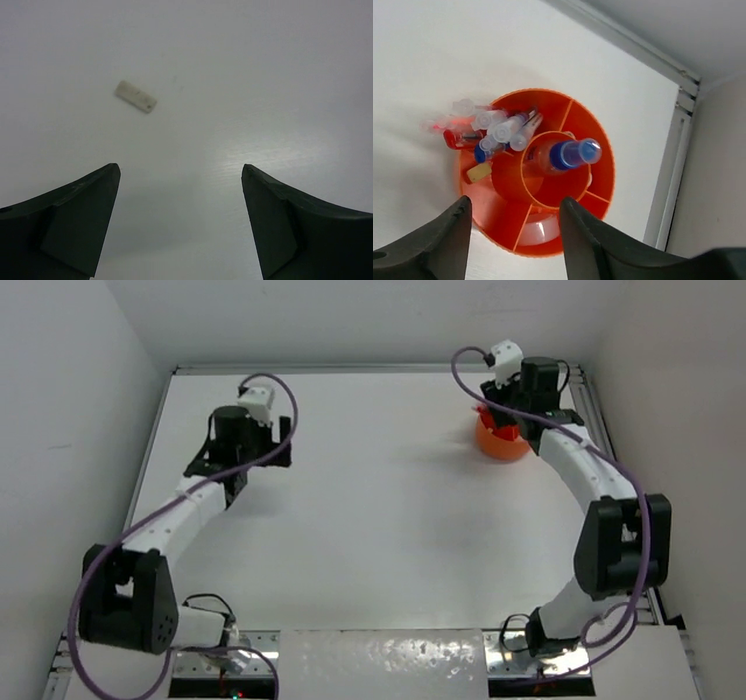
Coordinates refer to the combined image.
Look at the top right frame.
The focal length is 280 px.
Check whether the orange tub seen at (x=495, y=217) sits less than 300 mm away from the jaw tips.
Yes.

How far forward is the side rail seen at (x=678, y=128), measured from the fingertips along where the gripper points?
Around 254 mm.

Is the gripper going to be short of the blue-capped bottle seen at (x=566, y=156) even after moving 100 mm in the direction it points?
No.

left or right of the jaws: the blue-capped bottle seen at (x=566, y=156)
Right.

Do we move right or left to line up with the side rail seen at (x=678, y=128)?
Right.

